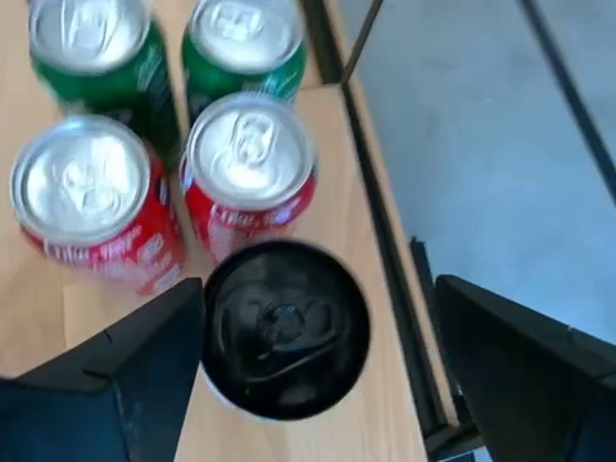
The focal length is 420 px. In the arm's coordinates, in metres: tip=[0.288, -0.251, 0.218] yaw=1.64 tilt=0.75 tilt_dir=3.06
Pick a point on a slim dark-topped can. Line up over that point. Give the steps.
Slim dark-topped can: at (282, 326)
Where the gripper would land: (302, 312)
Offset right in the picture ≈ -0.005 m
Offset up in the picture ≈ -0.005 m
Picture right, in the arm's axes = (cos(yaw), sin(yaw)) = (cos(1.64), sin(1.64)) = (-0.069, 0.998)
Picture up, in the arm's axes = (-sin(yaw), cos(yaw)) = (-0.998, -0.069)
Move = offset right × picture right + offset up × picture up = -0.005 × (-0.069, 0.998) + (-0.005) × (-0.998, -0.069) = (0.005, -0.005) m
Target = tip + move = (0.288, -0.251) + (0.005, -0.005) = (0.293, -0.256) m
Distance to move = √(0.005² + (-0.005)²) = 0.007 m
Lined up before the move (within 0.02 m)? 0.007 < 0.02, so yes
